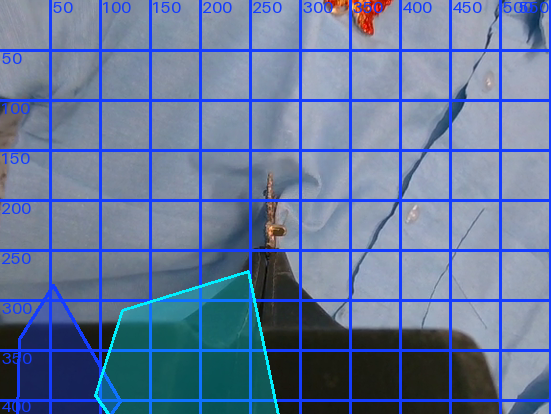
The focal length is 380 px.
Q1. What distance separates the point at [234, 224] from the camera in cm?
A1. 16.0 cm

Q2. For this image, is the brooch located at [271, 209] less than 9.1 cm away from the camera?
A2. No

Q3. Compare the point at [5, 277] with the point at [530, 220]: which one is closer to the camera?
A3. The point at [5, 277]

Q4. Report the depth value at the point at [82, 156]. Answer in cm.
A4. 13.2 cm

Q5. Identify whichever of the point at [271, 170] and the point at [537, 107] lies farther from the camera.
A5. The point at [537, 107]

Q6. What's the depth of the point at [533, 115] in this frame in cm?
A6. 23.8 cm

